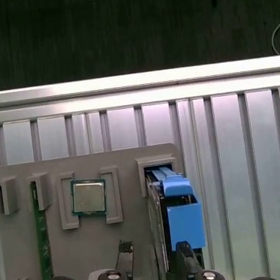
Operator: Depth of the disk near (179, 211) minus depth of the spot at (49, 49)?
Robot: About -0.966 meters
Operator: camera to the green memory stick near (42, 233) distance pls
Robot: About 0.307 meters
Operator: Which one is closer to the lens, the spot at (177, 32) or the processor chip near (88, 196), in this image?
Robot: The processor chip near (88, 196)
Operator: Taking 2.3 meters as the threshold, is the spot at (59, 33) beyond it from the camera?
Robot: No
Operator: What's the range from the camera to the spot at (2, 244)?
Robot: About 0.324 meters
